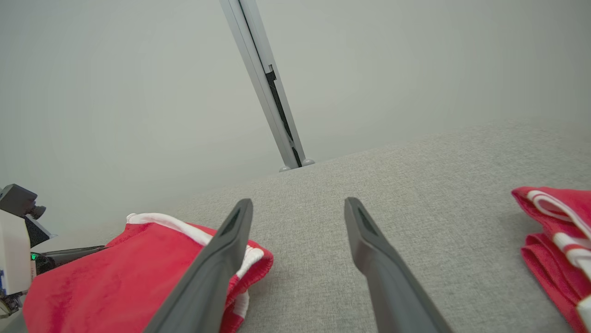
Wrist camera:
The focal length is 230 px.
- Now determine: the grey metal post seen at x=270, y=92 or the spot at pixel x=529, y=246, which is farther from the camera?
- the grey metal post seen at x=270, y=92
- distance camera the spot at pixel x=518, y=66
- 50.8 cm
- the depth at the spot at pixel x=465, y=84?
- 53.9 cm
- Is the spot at pixel x=124, y=83 nearer the camera than the spot at pixel x=259, y=224, or is it the reverse?
- the spot at pixel x=259, y=224
- Range to the spot at pixel x=407, y=129?
- 60.8 cm
- is the camera less than 100 cm away from the spot at pixel x=226, y=77
True or false?
- true
